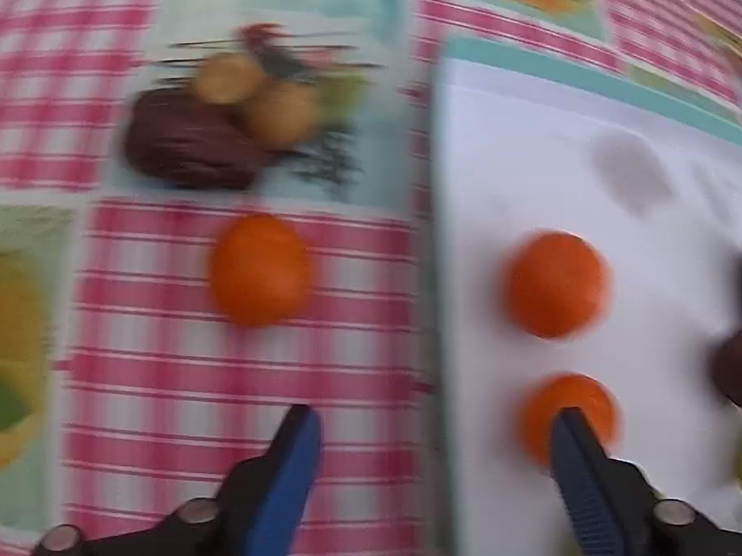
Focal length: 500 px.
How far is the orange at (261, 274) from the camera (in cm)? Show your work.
Real span ≈ 3.4 cm
Edges: (261, 213), (261, 328)
Apparent span = 328 - 213 = 115 px
Distance = focal length * real span / apparent span = 500 * 3.4 / 115 = 14.8 cm
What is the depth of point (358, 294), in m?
0.174
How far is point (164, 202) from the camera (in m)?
0.158
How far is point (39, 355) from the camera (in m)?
0.128
